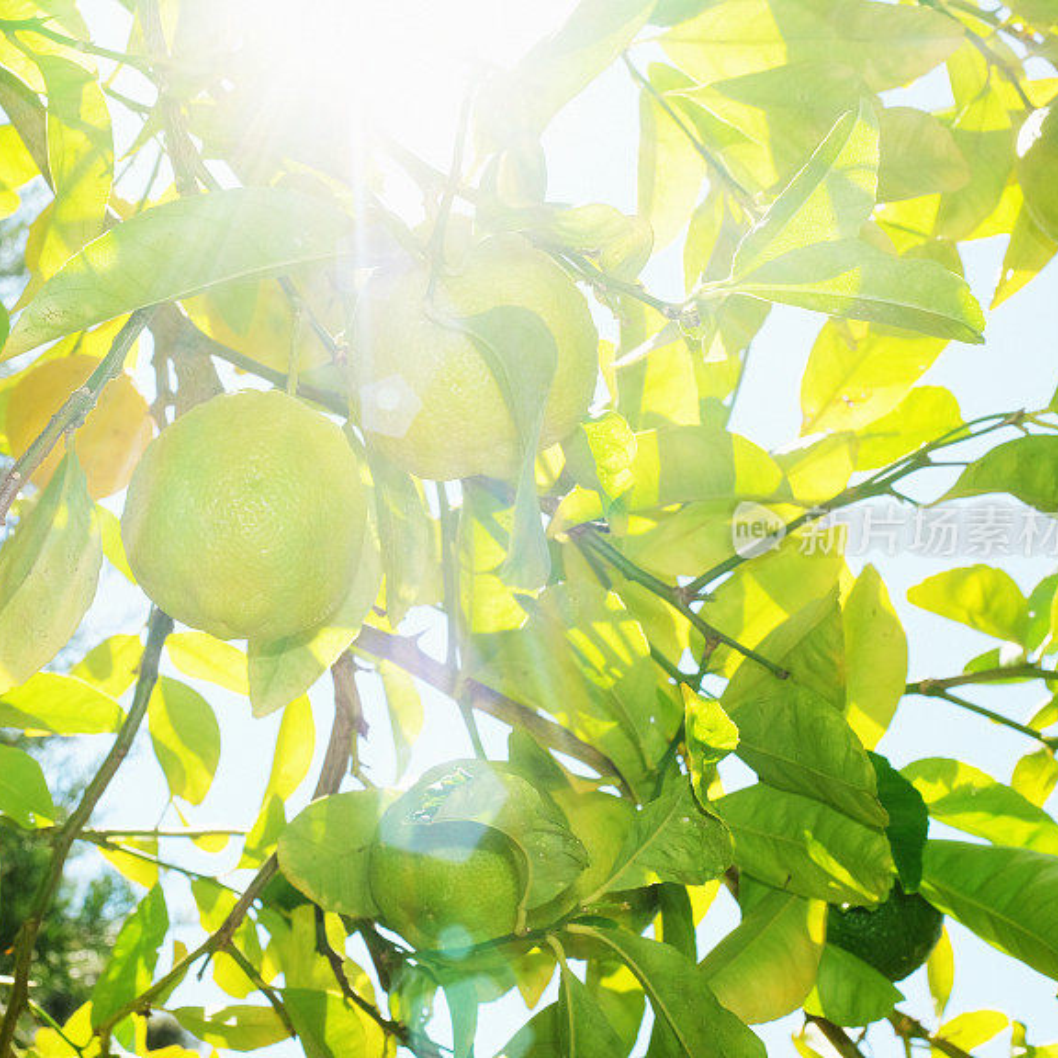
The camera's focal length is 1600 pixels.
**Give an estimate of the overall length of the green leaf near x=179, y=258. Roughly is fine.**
~0.08 m

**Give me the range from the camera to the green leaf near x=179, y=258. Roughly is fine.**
~0.38 m

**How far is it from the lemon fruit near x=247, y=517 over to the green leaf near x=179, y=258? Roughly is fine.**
~0.10 m

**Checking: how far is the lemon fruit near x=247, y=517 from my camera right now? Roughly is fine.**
~0.45 m

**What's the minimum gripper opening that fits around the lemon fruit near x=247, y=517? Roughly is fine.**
~0.07 m

